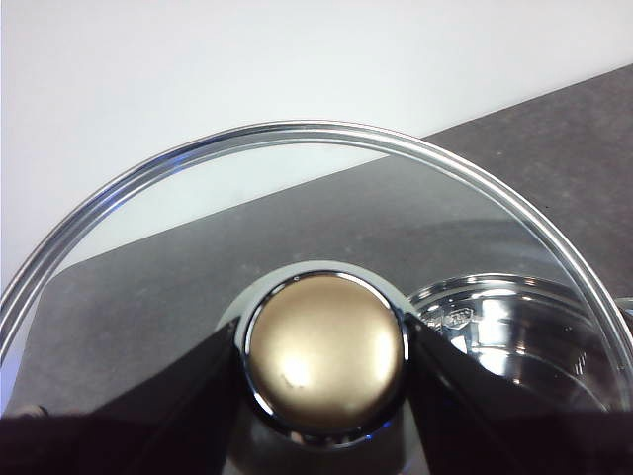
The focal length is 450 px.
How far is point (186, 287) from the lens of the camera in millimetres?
706

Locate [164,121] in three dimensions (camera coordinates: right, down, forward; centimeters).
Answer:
(-24.9, -18.3, 70.5)

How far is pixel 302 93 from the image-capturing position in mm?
746

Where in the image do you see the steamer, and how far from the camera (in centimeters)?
(514, 337), 39.4 centimeters

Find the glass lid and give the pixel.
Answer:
(199,208)

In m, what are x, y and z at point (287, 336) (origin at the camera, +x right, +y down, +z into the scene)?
(-0.009, 0.023, 0.104)

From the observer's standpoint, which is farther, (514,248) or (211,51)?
(211,51)

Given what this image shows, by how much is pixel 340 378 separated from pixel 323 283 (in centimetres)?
2.3

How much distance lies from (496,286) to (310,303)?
1.089 ft

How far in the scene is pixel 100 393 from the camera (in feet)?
1.914

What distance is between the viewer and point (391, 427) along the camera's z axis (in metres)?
0.111

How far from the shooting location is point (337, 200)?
795 millimetres

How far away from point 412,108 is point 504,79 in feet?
0.622

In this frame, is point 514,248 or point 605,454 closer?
point 605,454

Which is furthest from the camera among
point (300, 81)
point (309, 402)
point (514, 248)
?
point (300, 81)

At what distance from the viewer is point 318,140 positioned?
0.171m

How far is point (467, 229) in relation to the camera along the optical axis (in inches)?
26.21

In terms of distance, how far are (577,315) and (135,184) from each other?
0.352 metres

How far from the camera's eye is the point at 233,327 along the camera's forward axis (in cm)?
11.8
